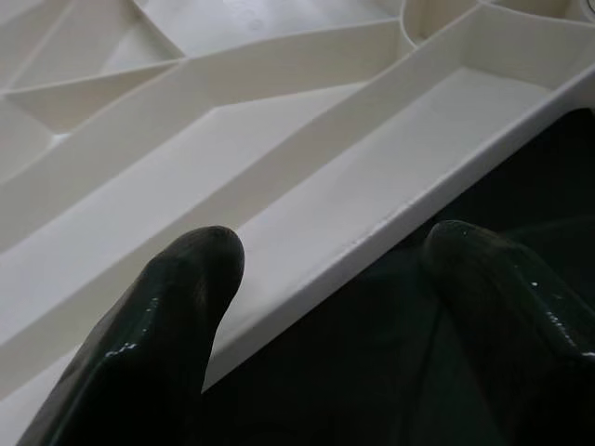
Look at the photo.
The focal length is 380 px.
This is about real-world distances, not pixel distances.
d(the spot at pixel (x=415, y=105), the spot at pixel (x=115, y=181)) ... 13.4 centimetres
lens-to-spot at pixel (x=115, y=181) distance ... 16.9 centimetres
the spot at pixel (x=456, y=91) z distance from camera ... 15.4 centimetres
